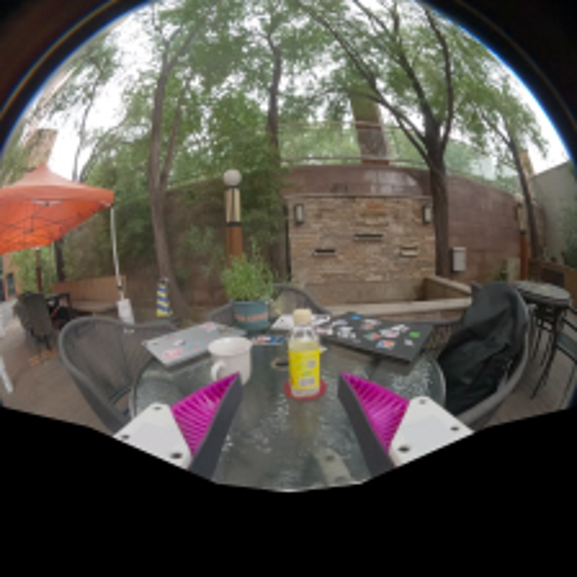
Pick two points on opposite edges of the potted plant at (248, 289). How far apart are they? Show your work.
Actual span ≈ 16.8 cm
Opposite edges: (225, 289), (271, 289)
Span in the image = 271 − 225 = 46 px
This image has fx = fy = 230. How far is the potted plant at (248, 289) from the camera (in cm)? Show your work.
Depth = focal length × actual span / span in the image = 230 × 16.8 / 46 = 84.0 cm
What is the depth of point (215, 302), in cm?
332.4
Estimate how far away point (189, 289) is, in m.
3.279
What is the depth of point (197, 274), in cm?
322.0
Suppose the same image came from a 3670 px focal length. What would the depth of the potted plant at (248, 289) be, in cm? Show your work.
Depth = focal length × actual span / span in the image = 3670 × 16.8 / 46 = 1340.3 cm
